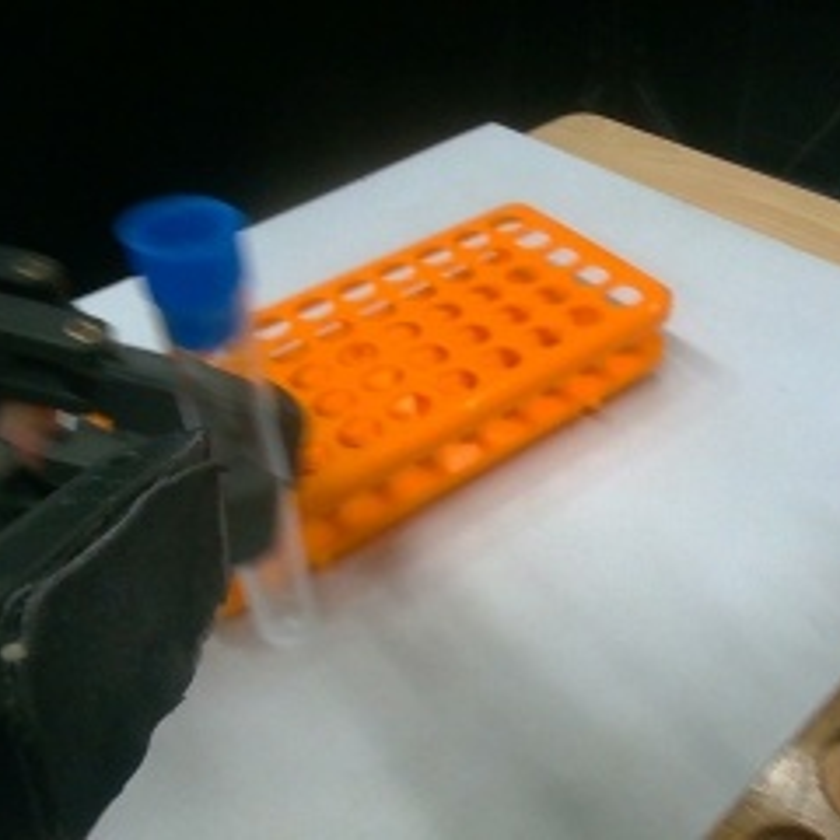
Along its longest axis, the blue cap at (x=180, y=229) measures 2.2 centimeters.
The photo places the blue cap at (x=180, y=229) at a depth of 11.0 centimeters.
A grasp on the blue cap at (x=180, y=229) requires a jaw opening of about 1.3 centimeters.
